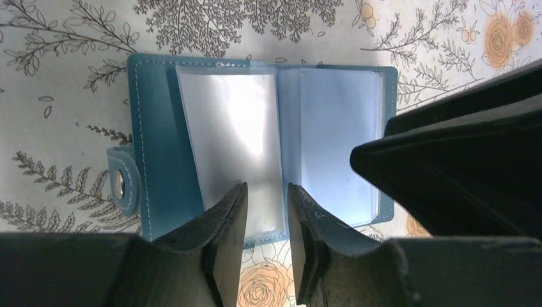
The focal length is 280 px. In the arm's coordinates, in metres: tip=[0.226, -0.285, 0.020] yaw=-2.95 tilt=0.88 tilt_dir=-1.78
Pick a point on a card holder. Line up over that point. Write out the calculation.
Card holder: pixel (158, 156)
Going straight down, the gripper lands at: (265, 189)
Error right in the picture ~ -0.054 m
Error up in the picture ~ 0.021 m
Picture right, in the arm's axes = (cos(yaw), sin(yaw)) = (cos(-2.95), sin(-2.95)) = (-0.982, -0.190)
Picture up, in the arm's axes = (-sin(yaw), cos(yaw)) = (0.190, -0.982)
Move = error right * picture right + error up * picture up = -0.054 * (-0.982, -0.190) + 0.021 * (0.190, -0.982) = (0.057, -0.010) m
Target = tip + move = (0.226, -0.285) + (0.057, -0.010) = (0.283, -0.295) m
Distance to move = sqrt(0.057**2 + (-0.010)**2) = 0.058 m
Lined up already (within 0.02 m)? 0.058 >= 0.02, so no
